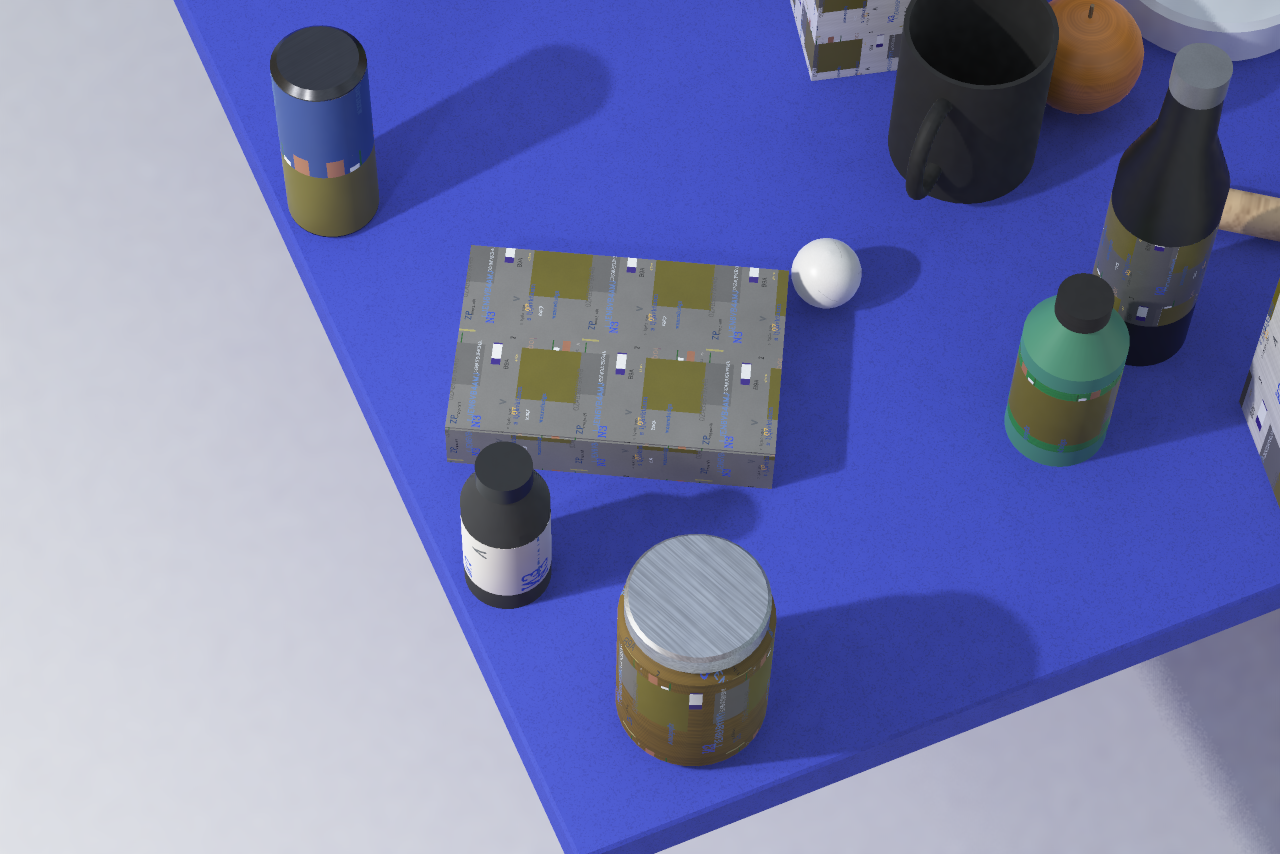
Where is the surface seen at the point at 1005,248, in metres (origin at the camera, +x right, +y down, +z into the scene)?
(0.212, -0.103, 1.799)

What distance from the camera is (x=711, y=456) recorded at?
5.530 feet

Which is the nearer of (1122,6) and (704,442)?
(704,442)

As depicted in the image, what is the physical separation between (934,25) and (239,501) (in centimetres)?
86.2

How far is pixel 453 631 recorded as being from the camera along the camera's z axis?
239.0cm

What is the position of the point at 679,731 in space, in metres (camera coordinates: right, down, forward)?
(0.020, 0.155, 1.578)

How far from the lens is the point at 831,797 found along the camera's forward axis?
2.320 m

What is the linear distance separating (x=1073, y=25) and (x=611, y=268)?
1.019 ft

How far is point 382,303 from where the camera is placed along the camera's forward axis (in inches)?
69.72

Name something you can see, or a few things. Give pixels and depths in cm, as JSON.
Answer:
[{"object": "bottle", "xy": [1168, 208], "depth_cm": 163.5}, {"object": "jar", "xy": [694, 650], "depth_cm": 152.3}]

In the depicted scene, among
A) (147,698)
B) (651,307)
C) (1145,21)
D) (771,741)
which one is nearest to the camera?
(771,741)

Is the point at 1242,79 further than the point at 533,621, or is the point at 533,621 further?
the point at 1242,79

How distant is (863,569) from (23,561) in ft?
3.117

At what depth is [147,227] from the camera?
2.591 meters

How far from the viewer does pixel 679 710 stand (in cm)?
155.9

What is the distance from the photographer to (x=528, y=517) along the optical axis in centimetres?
160.0

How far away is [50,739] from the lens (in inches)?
91.93

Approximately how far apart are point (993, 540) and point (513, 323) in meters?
0.290
